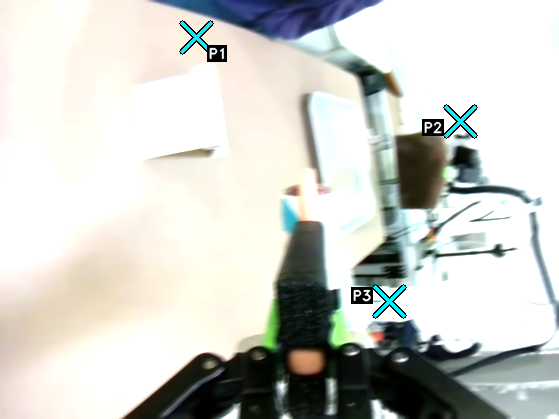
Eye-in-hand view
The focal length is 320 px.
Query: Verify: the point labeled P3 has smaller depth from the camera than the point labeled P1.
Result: no
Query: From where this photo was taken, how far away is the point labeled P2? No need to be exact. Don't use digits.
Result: ten feet
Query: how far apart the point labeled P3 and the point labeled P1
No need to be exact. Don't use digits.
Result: three feet
